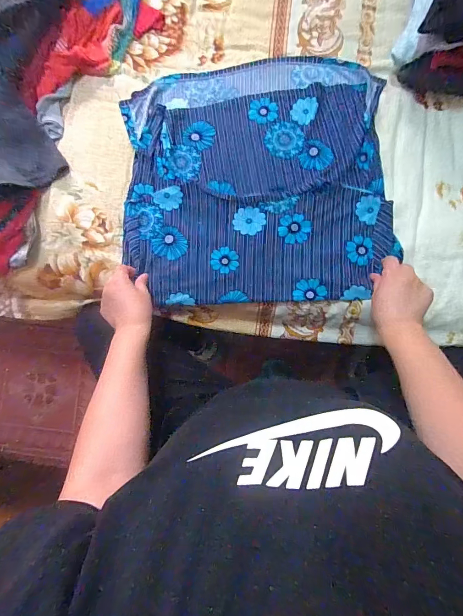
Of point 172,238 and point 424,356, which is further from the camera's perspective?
point 172,238

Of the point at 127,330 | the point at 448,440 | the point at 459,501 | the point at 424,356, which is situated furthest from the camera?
the point at 127,330

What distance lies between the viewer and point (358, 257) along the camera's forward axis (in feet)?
1.765

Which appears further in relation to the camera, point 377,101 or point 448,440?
point 377,101

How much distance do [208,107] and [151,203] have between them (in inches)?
7.66

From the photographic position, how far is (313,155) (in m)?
0.547

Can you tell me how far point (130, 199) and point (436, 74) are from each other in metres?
0.517

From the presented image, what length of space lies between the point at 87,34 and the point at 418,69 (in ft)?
1.825

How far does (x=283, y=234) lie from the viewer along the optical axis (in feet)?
1.785

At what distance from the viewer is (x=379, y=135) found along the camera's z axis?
54.8 cm

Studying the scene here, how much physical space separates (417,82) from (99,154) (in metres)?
0.537

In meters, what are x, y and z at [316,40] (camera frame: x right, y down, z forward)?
(0.141, -0.447, 0.566)

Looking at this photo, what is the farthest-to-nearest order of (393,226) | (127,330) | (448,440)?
(393,226), (127,330), (448,440)

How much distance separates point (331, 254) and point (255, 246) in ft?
0.398

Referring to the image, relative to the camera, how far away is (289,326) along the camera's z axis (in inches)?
24.19

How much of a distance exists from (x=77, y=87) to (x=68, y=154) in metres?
0.128

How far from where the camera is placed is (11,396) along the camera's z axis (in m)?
1.165

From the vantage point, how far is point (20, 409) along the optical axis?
3.792 ft

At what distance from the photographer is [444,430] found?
14.04 inches

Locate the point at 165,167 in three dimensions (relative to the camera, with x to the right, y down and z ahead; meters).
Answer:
(-0.111, -0.235, 0.569)

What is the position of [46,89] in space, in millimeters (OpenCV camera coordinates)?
(-317, -373, 580)

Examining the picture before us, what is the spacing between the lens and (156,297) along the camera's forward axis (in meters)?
0.569
